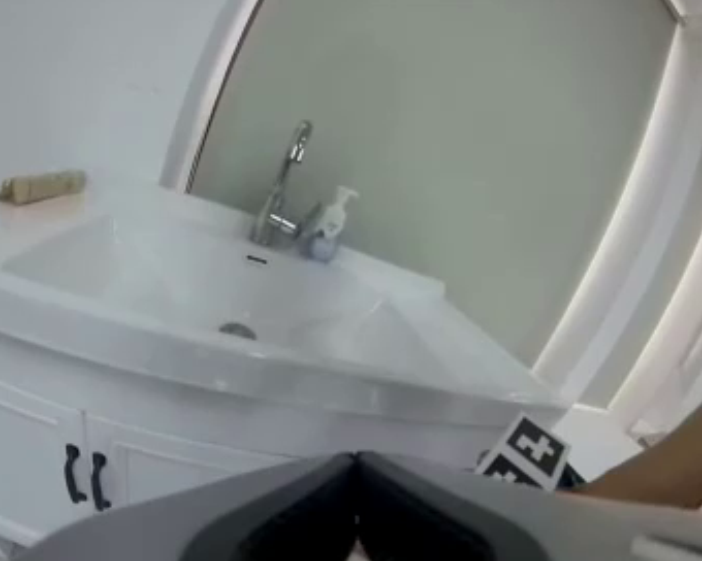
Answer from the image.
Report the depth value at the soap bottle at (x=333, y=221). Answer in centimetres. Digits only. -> 67.3
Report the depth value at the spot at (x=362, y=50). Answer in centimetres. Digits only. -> 76.1
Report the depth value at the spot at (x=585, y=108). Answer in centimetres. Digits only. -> 95.2
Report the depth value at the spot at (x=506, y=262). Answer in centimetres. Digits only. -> 109.0
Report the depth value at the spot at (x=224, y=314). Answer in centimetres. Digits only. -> 58.4
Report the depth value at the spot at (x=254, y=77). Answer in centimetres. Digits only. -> 73.0
